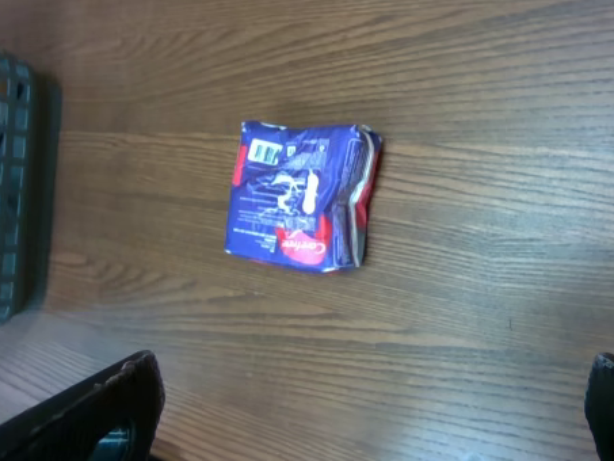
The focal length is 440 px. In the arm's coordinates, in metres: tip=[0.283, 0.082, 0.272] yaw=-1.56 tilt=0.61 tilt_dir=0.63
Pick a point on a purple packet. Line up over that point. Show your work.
Purple packet: pixel (304, 171)
Going straight down, the gripper lands at: (504, 277)
Error right in the picture: about -0.156 m
Error up in the picture: about 0.088 m
Picture right, in the arm's axes = (cos(yaw), sin(yaw)) = (cos(-1.56), sin(-1.56)) = (0.011, -1.000)
Picture up, in the arm's axes = (-sin(yaw), cos(yaw)) = (1.000, 0.011)
Move = error right * picture right + error up * picture up = -0.156 * (0.011, -1.000) + 0.088 * (1.000, 0.011) = (0.086, 0.157) m
Goal = tip + move = (0.283, 0.082) + (0.086, 0.157) = (0.369, 0.239) m
Distance to move = sqrt(0.086^2 + 0.157^2) = 0.179 m
Lined up already (within 0.02 m)? 0.179 >= 0.02, so no
